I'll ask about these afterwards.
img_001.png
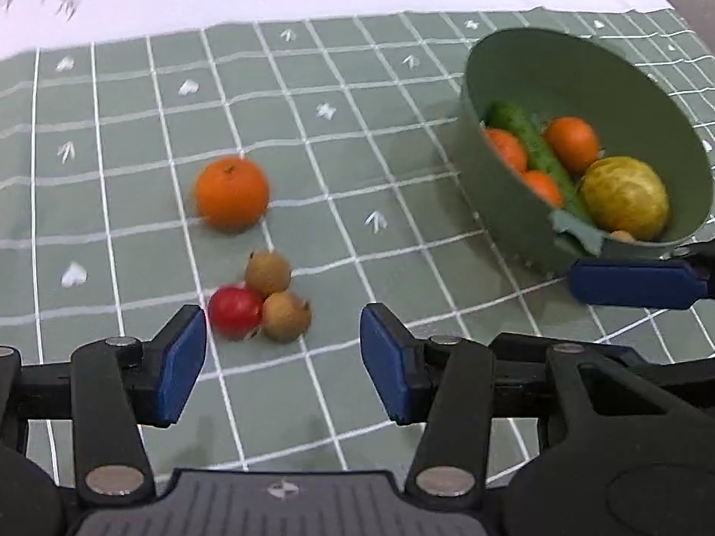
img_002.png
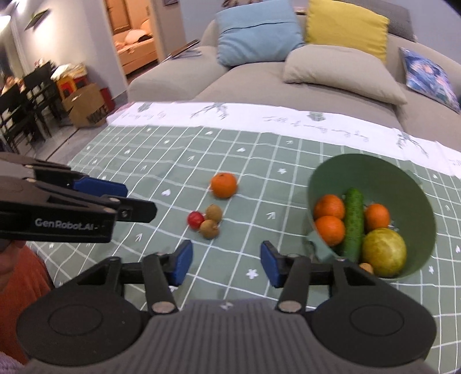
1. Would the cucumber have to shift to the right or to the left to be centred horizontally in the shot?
left
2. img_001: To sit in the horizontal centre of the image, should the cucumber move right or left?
left
